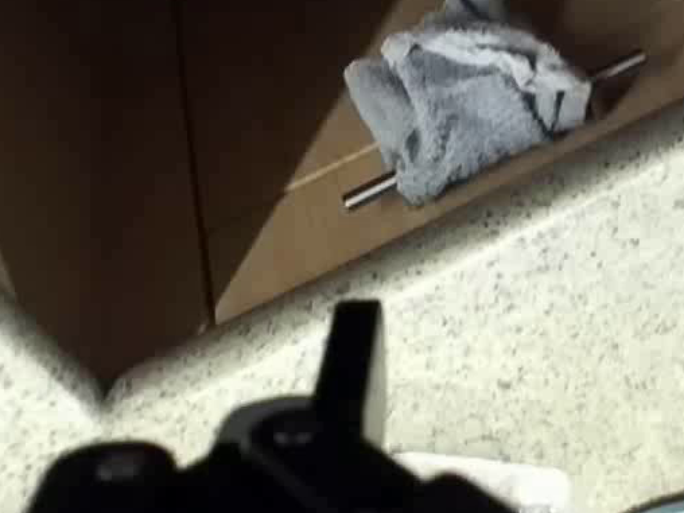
> Work out how far pixel (255, 76) is from the camera's viewpoint.
A) 136.9 cm B) 233.9 cm C) 80.1 cm D) 46.9 cm
C
> Verify: pixel (545, 74) has smaller depth from the camera than pixel (415, 19).
A) Yes B) No
A
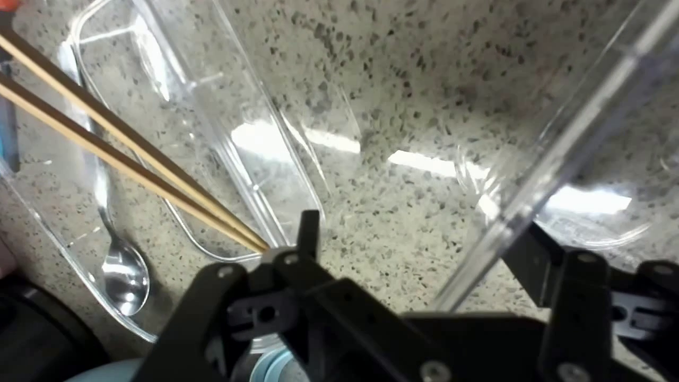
> Work out how far pixel (81, 218) is from the camera's viewpoint.
A) 101.6 cm B) 53.8 cm C) 28.5 cm D) 15.1 cm
C
> Verify: pixel (459, 191) has smaller depth from the camera than pixel (212, 299).
A) No B) Yes
A
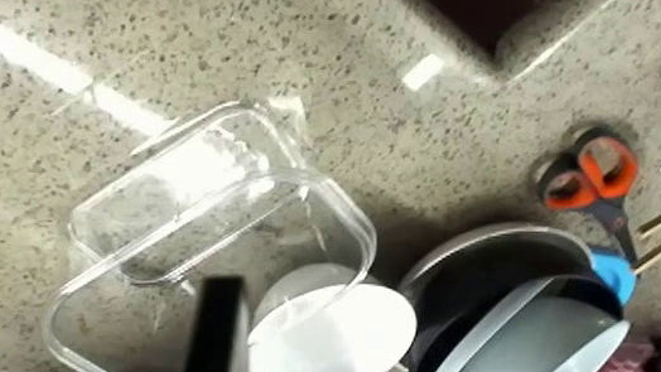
> Work out how far pixel (114, 252) is from the camera's viewpoint.
A) 160.1 cm B) 37.0 cm C) 60.3 cm D) 98.2 cm
C
> Verify: pixel (366, 30) has smaller depth from the camera than pixel (623, 174).
A) Yes B) No
A
